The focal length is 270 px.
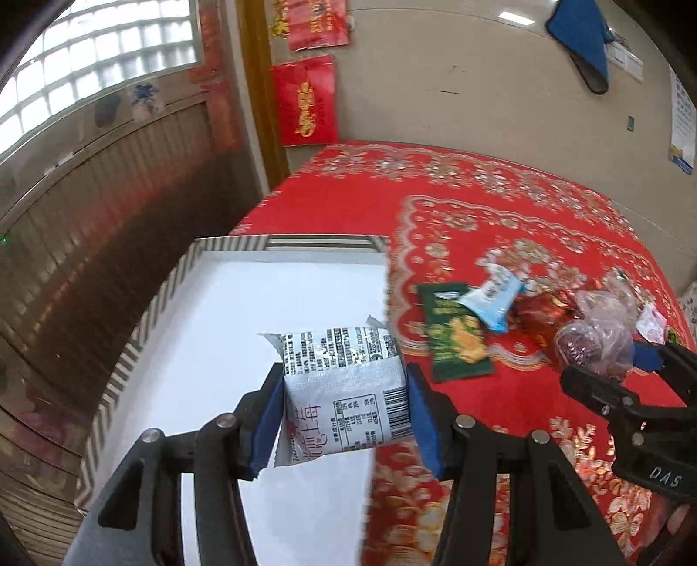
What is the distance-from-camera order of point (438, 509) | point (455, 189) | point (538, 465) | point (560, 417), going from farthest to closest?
point (455, 189), point (560, 417), point (438, 509), point (538, 465)

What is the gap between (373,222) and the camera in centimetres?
33.3

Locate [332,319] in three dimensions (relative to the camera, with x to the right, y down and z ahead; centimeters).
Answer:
(-1.0, 1.7, 23.1)

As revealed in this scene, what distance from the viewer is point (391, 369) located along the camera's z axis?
0.341 feet

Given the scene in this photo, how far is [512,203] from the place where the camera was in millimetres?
370

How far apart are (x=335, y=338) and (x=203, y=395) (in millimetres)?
148

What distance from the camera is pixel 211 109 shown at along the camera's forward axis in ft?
1.428

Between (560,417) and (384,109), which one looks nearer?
(560,417)

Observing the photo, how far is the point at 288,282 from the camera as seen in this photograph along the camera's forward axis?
265mm

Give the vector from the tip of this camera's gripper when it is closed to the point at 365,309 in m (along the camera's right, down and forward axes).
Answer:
(0.019, -0.027, 0.105)

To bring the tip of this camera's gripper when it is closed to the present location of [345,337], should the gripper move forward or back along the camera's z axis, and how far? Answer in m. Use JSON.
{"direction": "back", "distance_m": 0.019}

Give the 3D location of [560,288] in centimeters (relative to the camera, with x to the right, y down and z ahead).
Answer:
(24.6, -1.3, 23.1)

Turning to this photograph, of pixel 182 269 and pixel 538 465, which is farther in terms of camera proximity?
pixel 182 269

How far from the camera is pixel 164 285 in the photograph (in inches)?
9.03

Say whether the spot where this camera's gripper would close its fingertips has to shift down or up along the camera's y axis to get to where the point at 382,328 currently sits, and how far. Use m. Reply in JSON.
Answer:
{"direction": "up", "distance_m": 0.023}

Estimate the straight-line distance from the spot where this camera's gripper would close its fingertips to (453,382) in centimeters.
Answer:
10.4

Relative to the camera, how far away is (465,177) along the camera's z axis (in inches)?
17.05

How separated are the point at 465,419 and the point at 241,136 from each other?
746 millimetres

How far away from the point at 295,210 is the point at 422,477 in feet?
1.173

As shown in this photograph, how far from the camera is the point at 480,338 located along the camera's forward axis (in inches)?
7.78

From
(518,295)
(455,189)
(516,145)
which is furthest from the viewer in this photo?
(516,145)

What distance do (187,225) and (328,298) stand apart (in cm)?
43.3

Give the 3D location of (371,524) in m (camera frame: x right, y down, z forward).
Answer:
(0.017, 0.141, 0.124)

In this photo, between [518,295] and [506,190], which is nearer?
[518,295]

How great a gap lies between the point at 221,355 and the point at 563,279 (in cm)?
38.8

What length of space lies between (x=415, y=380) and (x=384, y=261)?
0.180m

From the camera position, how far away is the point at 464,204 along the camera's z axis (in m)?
0.360
